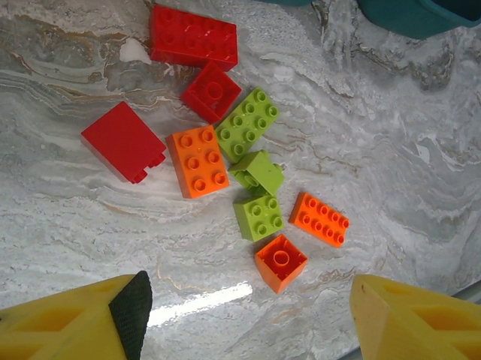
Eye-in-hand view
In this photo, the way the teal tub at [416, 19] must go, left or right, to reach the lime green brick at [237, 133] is left.
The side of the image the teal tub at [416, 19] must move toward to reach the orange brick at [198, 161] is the left.
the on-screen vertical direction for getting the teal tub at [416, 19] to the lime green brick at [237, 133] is down
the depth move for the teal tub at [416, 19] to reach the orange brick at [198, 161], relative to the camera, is closer
